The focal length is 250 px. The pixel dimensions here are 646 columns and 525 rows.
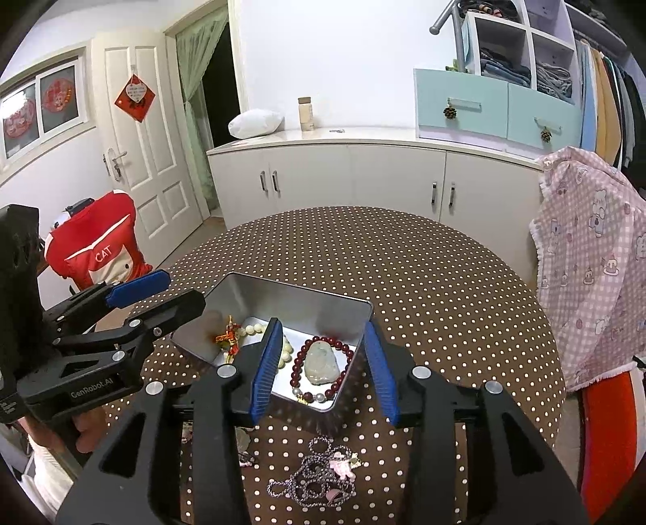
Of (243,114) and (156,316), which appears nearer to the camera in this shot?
(156,316)

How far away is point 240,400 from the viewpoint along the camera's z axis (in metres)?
0.065

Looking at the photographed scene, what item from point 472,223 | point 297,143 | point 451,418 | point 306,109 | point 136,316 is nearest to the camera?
point 451,418

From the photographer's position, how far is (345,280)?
0.306 m

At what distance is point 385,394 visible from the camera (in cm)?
7.5

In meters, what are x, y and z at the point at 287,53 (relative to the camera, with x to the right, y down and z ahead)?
(-0.205, -1.230, 1.068)

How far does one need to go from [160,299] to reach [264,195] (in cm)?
92.9

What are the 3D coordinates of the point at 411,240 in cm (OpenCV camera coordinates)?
(13.5, -3.4, 36.3)

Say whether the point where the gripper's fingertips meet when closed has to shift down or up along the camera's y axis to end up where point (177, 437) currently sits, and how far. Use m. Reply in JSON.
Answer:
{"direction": "down", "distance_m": 0.019}

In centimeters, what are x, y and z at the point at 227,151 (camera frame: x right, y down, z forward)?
(-46.4, -55.1, 107.7)

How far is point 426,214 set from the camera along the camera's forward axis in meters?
0.896

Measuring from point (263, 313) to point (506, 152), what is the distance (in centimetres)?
100.7

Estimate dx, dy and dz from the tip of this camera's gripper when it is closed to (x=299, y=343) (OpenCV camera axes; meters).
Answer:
(-0.023, 0.041, 0.103)

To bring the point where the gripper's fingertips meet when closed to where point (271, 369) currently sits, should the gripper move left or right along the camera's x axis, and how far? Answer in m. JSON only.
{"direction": "left", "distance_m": 0.021}

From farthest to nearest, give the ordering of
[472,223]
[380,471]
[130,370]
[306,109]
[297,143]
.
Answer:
[306,109], [297,143], [472,223], [380,471], [130,370]

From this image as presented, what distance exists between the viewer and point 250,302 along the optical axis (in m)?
0.245

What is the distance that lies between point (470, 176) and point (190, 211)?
85.50 inches

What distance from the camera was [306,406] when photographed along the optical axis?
0.120 meters

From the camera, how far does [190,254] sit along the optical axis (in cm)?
39.7

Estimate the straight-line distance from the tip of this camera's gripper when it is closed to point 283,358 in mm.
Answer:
106

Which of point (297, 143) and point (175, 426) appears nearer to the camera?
point (175, 426)

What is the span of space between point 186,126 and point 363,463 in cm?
247.2

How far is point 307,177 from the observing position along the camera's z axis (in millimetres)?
1010

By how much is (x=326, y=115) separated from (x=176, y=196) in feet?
4.710

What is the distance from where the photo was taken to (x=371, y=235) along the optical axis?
38.5 centimetres

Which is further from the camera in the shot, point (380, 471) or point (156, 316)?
point (380, 471)

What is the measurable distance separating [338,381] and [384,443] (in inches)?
2.67
